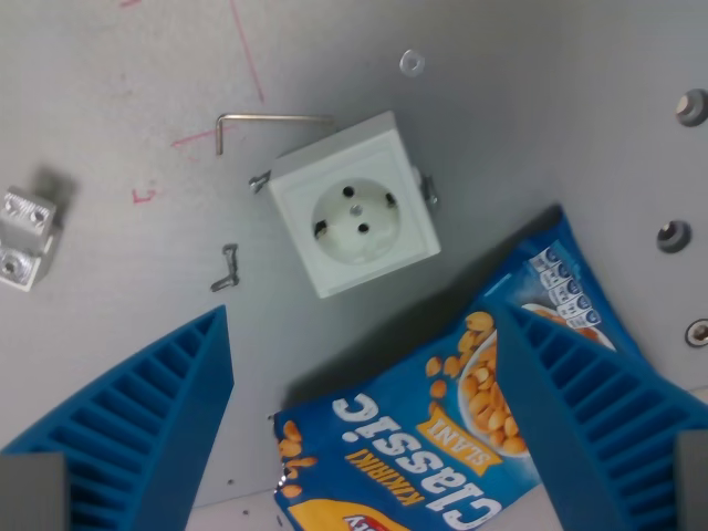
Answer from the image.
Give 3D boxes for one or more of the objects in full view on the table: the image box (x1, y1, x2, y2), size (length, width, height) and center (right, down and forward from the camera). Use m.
white power socket: [269, 112, 440, 298]; [0.063, 0.062, 0.052]; [0.000, -0.032, 0.325] m

